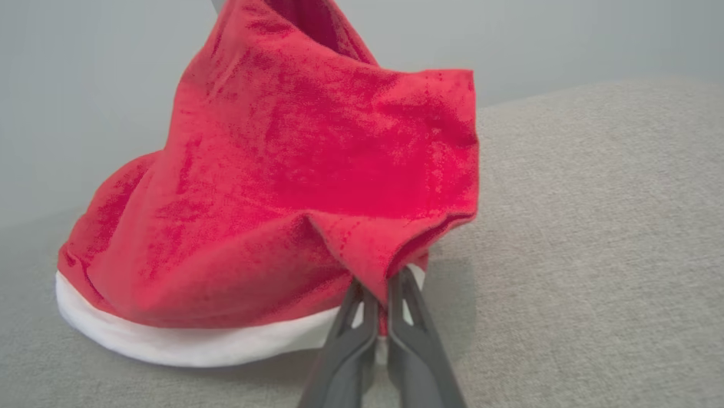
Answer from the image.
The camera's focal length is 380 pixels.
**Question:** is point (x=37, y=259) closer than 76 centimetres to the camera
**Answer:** Yes

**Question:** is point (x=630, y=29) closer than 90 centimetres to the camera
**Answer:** Yes

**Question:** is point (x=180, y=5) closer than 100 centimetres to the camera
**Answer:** Yes

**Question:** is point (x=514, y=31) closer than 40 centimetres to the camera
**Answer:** No

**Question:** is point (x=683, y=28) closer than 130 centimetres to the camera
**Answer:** Yes

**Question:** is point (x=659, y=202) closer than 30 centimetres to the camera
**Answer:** Yes

